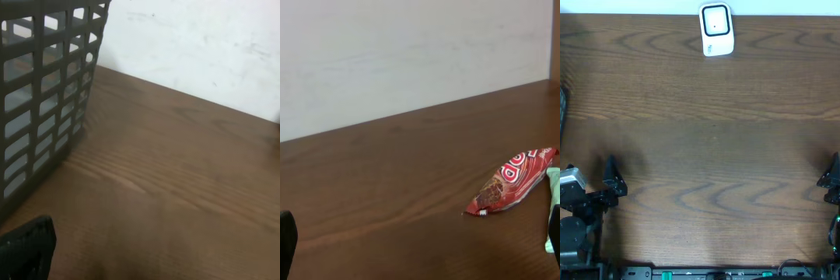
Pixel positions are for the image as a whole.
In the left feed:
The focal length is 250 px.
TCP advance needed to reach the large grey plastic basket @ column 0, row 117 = 8.2 centimeters
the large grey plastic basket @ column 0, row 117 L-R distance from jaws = Left 11.2 centimeters
